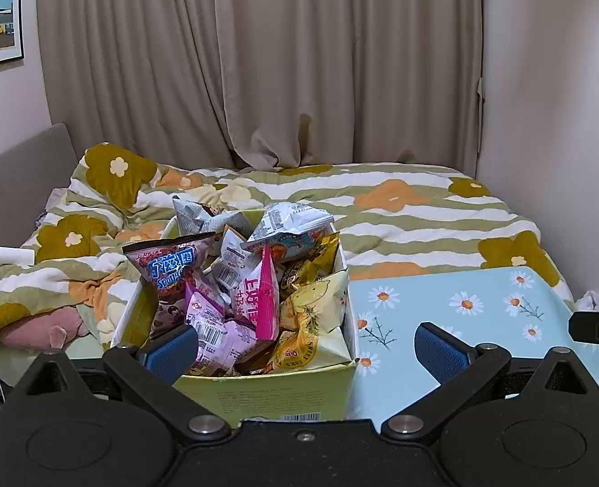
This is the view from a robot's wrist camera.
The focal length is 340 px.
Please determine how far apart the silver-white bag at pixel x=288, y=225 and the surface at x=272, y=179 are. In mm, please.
~982 mm
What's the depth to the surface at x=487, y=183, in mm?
The depth is 1478 mm.
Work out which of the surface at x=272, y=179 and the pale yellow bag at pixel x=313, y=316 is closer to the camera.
It's the pale yellow bag at pixel x=313, y=316.
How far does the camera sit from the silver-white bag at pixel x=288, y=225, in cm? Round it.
Estimated at 40 cm.
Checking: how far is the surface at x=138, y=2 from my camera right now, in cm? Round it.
110 cm.
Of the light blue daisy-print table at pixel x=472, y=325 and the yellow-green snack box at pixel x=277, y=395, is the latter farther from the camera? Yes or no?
No.
